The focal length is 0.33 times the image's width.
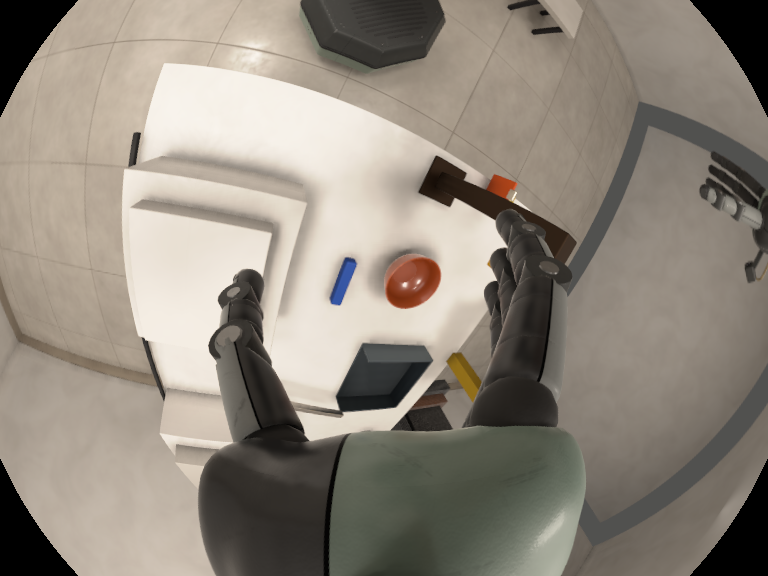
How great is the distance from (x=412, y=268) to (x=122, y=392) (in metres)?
2.16

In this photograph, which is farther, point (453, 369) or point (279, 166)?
point (453, 369)

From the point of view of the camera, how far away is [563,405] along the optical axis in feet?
8.04

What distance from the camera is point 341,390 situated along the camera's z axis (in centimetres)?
63.1

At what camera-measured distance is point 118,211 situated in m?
0.69

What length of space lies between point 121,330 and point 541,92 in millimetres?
3122

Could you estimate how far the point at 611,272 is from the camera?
2200mm

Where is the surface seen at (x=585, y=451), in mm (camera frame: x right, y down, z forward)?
(2512, 2039, 1964)

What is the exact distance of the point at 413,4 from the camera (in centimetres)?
48.7

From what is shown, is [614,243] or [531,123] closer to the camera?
[531,123]

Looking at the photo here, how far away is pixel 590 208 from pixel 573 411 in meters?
2.43

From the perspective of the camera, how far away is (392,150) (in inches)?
13.23

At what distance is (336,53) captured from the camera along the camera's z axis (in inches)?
24.29

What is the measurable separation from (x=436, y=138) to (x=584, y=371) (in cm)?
309.8

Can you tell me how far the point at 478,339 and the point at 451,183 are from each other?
7.434ft

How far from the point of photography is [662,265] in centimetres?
158.7

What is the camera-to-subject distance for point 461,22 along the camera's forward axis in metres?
0.72

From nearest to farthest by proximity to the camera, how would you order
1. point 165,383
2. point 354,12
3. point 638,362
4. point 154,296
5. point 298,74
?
point 154,296 < point 165,383 < point 354,12 < point 298,74 < point 638,362

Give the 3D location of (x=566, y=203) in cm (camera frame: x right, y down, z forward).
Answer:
(157.4, -72.9, 170.3)

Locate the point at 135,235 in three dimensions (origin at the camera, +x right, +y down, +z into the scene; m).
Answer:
(-0.247, -0.052, 0.161)

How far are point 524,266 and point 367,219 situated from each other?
1.116ft

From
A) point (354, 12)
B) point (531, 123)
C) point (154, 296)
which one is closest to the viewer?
point (154, 296)

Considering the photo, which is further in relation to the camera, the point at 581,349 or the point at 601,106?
the point at 581,349
